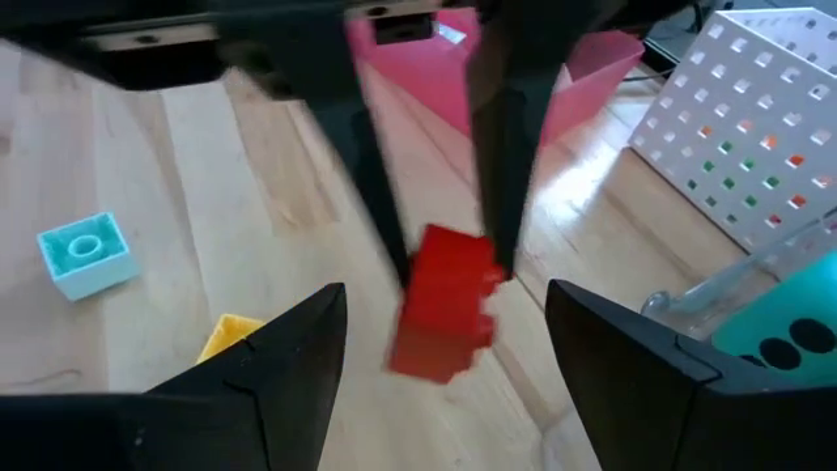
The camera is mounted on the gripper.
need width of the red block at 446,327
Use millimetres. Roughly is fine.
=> About 21 mm
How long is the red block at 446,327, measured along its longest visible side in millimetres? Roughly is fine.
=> About 40 mm
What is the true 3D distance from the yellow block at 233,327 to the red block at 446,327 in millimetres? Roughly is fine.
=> About 133 mm
